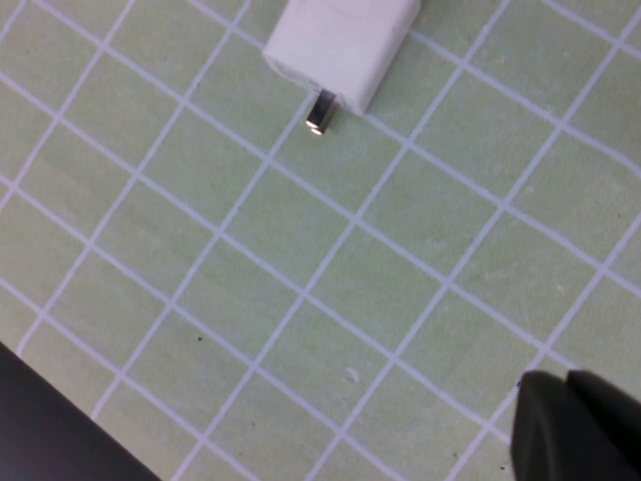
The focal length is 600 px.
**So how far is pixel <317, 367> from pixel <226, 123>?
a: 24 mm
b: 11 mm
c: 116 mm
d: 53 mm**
c

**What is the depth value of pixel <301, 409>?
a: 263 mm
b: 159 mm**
a

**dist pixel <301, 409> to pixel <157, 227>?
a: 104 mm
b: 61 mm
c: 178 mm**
a

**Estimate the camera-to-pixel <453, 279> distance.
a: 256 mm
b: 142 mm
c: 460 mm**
a

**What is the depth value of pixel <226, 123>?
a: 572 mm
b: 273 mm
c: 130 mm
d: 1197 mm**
b

